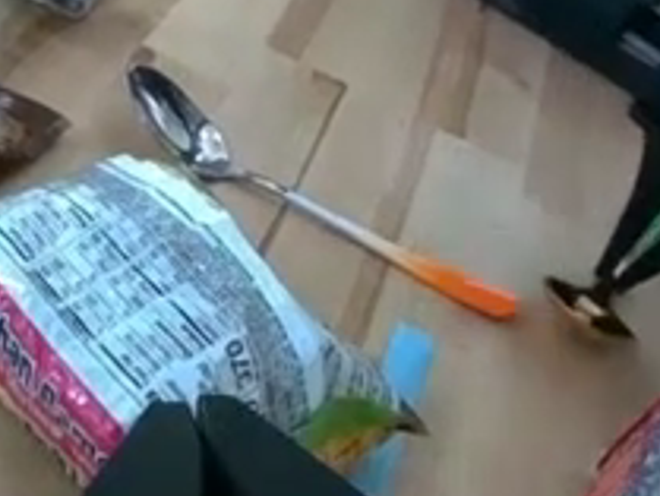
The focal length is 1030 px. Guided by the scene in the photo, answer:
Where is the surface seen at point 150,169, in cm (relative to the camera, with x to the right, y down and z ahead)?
(-5.3, -2.3, 30.1)

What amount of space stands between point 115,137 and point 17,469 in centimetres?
15.5

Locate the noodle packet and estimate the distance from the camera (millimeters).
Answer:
[134, 311], 260 millimeters

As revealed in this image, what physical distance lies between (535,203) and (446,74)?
88 mm

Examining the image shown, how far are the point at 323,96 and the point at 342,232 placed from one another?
3.52 inches

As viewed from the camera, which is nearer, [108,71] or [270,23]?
[108,71]

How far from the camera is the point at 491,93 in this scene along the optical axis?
0.525 meters

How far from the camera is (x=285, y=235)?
1.275ft

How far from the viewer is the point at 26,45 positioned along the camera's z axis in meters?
0.405

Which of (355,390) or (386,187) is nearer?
(355,390)

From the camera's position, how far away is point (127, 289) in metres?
0.264

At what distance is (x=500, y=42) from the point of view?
56.6cm

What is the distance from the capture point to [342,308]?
0.373 metres

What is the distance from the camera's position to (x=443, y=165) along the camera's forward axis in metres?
0.463

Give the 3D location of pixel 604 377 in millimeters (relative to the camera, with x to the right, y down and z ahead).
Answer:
(97, 48, 405)

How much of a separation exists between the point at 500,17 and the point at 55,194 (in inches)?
14.25

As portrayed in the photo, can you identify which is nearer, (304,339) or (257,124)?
(304,339)

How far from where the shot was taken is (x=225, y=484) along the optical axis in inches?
3.32
